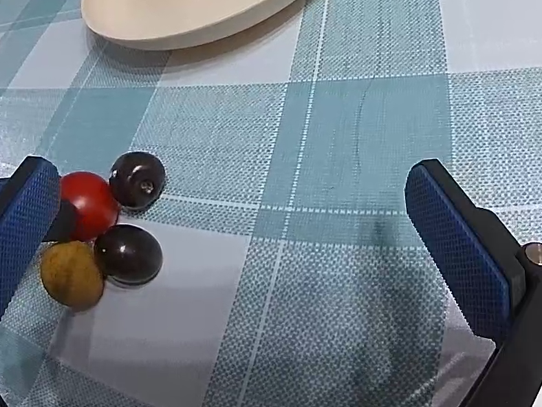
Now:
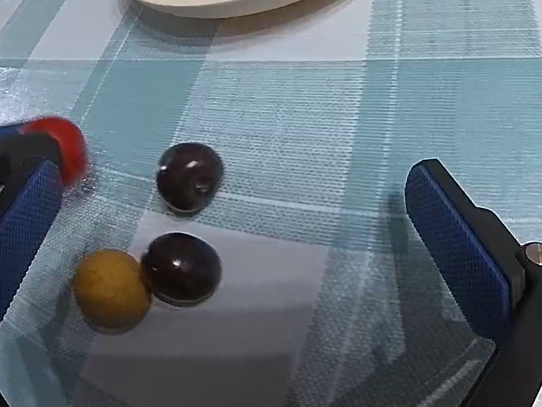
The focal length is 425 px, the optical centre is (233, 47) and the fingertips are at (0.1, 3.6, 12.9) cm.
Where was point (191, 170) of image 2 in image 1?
[136, 173]
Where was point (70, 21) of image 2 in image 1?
[44, 55]
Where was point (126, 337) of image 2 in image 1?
[86, 316]
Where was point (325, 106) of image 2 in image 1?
[251, 121]
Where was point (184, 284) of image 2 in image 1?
[129, 266]
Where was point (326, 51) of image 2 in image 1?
[257, 75]
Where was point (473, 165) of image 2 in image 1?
[375, 167]
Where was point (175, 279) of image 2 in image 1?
[122, 262]
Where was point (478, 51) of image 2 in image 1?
[387, 71]
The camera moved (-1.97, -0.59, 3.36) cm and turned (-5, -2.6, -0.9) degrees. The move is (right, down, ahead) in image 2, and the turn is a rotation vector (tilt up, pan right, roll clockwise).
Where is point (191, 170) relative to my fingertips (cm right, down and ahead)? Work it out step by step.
Match in image 1: (136, 173)
Lens distortion: small
Without the rotation = (136, 173) rotated by (5, 2.6, 0.9) degrees = (156, 131)
Shift in y = 131 - 170 = -39 px
Pixels from centre = 131 - 47 = 84 px
Depth = (focal length * move down - pixels from centre * move ahead) / shift = (425 * (-0.59) - 84 * 3.36) / (-39) = (-250.75 - 282.24) / (-39) = -532.99 / (-39) = 13.7 cm
Right of the camera = (x - centre x) * depth / focal length = (191 - 233) * 13.7 / 425 = -1.4 cm
Down from the camera = (y - centre y) * depth / focal length = (170 - 47) * 13.7 / 425 = 4.0 cm
From the fingertips = (right, down, depth) - fingertips = (-1.4, 4.0, 13.7) - (0.1, 3.6, 12.9) = (-1.5, 0.4, 0.8) cm
Is that point where the fingertips would close? maybe
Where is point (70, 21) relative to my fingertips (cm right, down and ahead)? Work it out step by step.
Match in image 1: (44, 55)
Lens distortion: too large to triangulate
Depth by eye ≈ 29.4 cm
Right of the camera ≈ -11.9 cm
Down from the camera ≈ -1.9 cm
From the fingertips = (right, down, depth) - fingertips = (-11.9, -1.9, 29.4) - (0.1, 3.6, 12.9) = (-12.0, -5.5, 16.5) cm
Is that point where the fingertips would close? no
